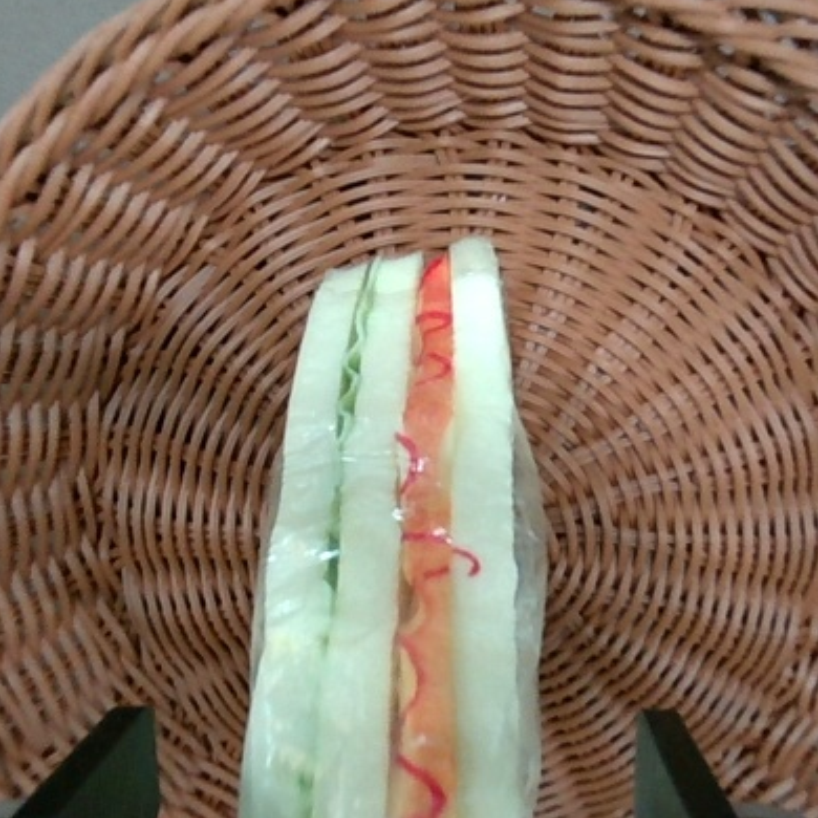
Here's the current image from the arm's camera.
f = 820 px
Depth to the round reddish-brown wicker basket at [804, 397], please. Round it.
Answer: About 9 inches
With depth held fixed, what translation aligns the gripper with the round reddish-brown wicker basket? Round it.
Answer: 4 inches to the right, then 2 inches up
